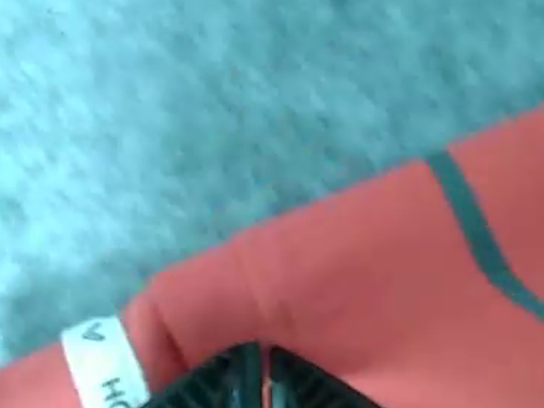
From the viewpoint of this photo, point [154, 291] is 12.1 centimeters away.
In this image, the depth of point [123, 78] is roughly 11.9 centimeters.
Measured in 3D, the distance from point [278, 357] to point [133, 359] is 2.6 centimeters.
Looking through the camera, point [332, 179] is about 11.9 centimeters away.
